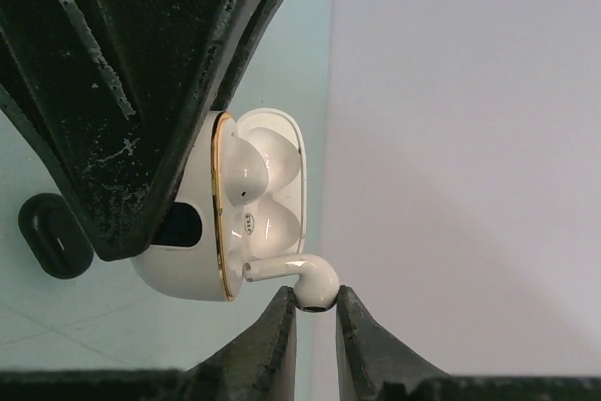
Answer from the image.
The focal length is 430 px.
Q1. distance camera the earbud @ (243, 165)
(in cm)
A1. Somewhere near 11.0 cm.

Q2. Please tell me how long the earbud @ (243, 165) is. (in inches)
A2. Maybe 0.7 in.

